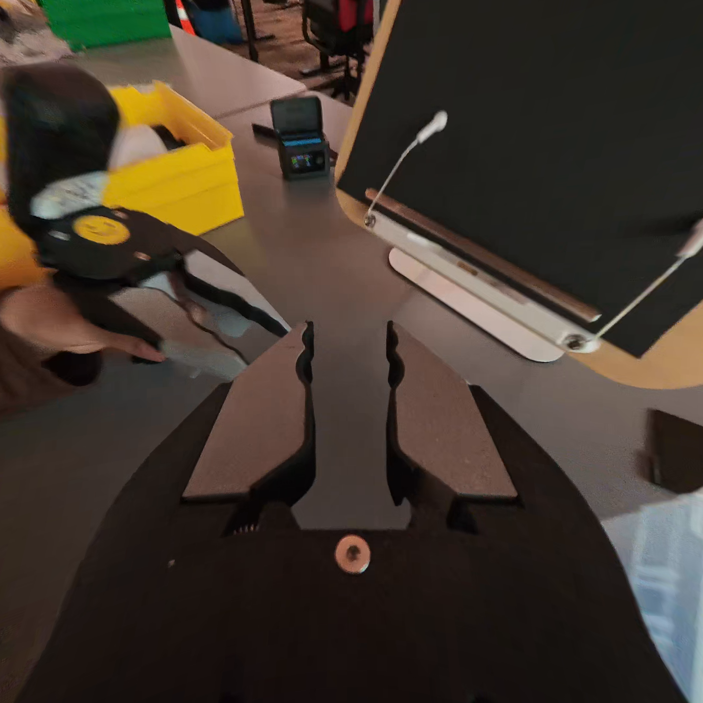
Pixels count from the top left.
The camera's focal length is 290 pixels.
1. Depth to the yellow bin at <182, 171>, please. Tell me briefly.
326 mm or so.
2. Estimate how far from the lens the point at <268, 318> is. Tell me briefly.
Looks like 224 mm.
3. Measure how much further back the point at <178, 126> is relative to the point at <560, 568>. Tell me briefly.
Close to 378 mm.
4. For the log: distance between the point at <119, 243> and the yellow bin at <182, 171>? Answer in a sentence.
My estimate is 186 mm.
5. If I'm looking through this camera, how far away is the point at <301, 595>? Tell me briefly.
45 mm.
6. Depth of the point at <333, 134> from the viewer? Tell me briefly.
Close to 562 mm.
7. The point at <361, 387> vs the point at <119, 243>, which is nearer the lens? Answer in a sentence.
The point at <119, 243> is closest.
